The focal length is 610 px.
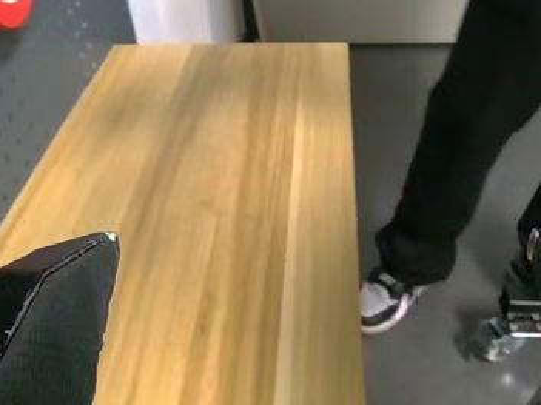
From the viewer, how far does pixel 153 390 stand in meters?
0.354

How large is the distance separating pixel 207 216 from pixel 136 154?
0.369 feet

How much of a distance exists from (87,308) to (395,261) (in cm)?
110.9

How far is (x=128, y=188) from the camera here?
502mm

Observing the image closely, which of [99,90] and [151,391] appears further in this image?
[99,90]

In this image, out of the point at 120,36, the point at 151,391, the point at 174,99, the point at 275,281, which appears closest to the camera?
the point at 151,391

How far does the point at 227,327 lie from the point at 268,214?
110mm

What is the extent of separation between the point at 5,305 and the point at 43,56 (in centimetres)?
56.4

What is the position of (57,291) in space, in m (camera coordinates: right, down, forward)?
(-0.028, 0.012, 0.078)

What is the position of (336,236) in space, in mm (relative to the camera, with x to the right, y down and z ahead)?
(48, 25, 445)

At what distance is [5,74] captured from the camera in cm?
50.1

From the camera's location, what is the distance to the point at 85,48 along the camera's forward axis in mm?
682

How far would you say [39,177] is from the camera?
51.6 centimetres

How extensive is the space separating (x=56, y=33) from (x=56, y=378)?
0.596m

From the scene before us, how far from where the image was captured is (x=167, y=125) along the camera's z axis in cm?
57.5

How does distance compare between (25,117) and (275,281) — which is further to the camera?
(25,117)

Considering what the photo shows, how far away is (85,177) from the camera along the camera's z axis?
0.514 metres

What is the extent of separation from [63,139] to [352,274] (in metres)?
0.308

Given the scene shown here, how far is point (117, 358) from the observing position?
374mm

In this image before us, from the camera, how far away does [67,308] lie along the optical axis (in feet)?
0.264

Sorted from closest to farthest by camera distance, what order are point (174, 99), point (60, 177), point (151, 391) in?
point (151, 391) → point (60, 177) → point (174, 99)

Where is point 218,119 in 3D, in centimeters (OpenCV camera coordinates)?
(-5.0, -7.9, 58.0)
